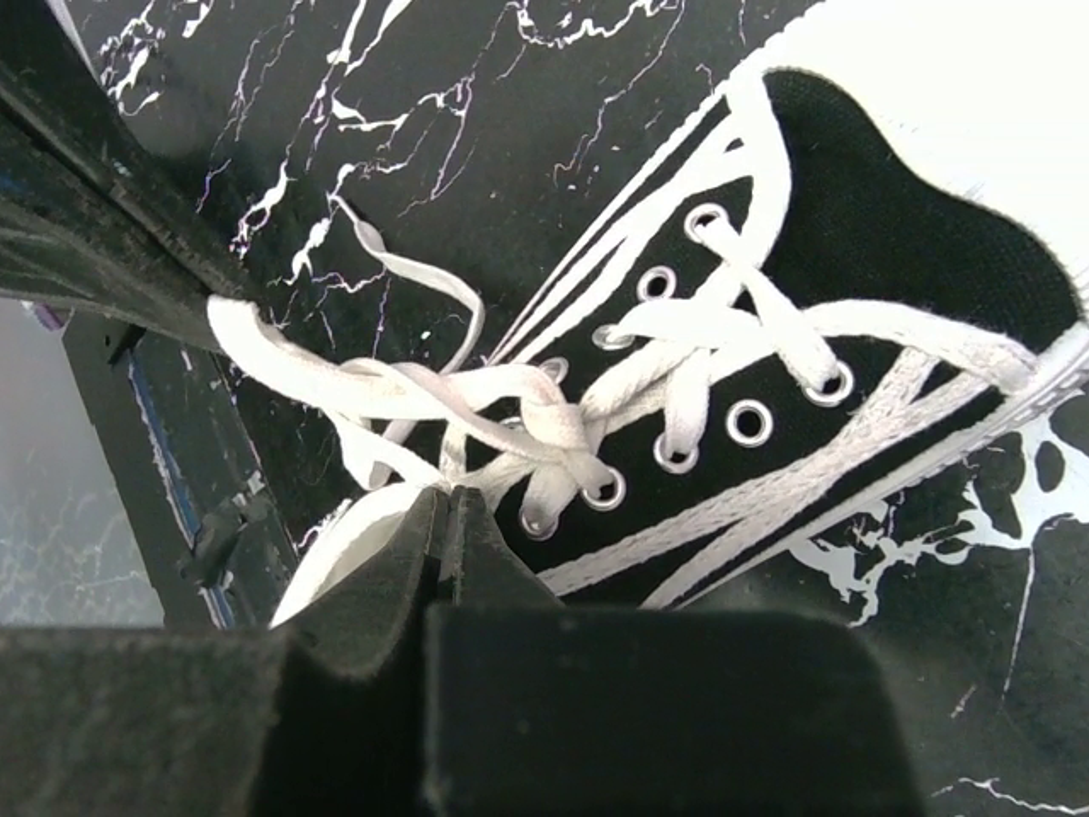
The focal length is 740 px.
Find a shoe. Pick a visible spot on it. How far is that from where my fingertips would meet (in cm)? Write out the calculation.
Where the fingertips would meet: pixel (448, 503), depth ≈ 14.9 cm
Shoe: pixel (899, 239), depth ≈ 13.1 cm
Ahead = object depth − fingertip depth = 13.1 − 14.9 = -1.8 cm
Right of the fingertips ≈ 8.1 cm
Down from the fingertips ≈ -4.9 cm
Distance = √(ahead² + right² + down²) = √((-1.8)² + 8.1² + (-4.9)²) = 9.6 cm
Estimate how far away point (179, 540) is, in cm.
37.2
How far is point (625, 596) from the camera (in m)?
0.14
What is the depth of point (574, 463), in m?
0.14
